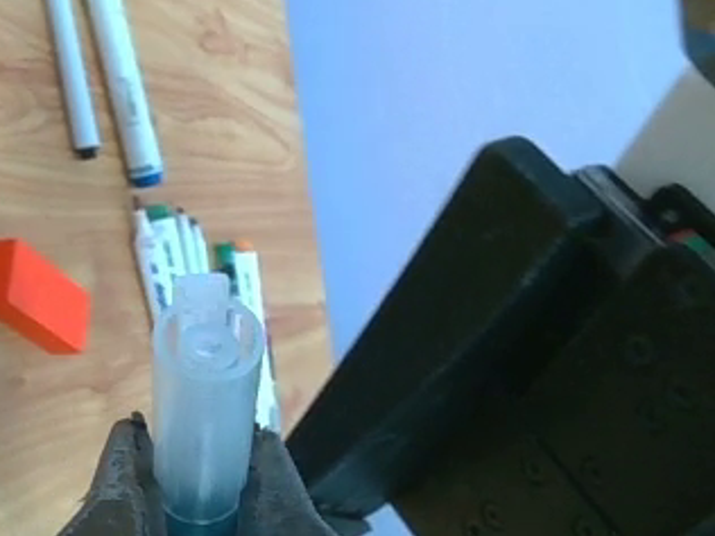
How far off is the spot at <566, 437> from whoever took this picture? 18.5 cm.
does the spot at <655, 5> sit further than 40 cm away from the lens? Yes.
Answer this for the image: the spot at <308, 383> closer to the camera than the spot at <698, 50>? No.
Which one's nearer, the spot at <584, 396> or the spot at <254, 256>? The spot at <584, 396>.
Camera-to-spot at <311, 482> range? 18.2 cm.
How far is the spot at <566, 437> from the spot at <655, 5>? 60.7 cm.
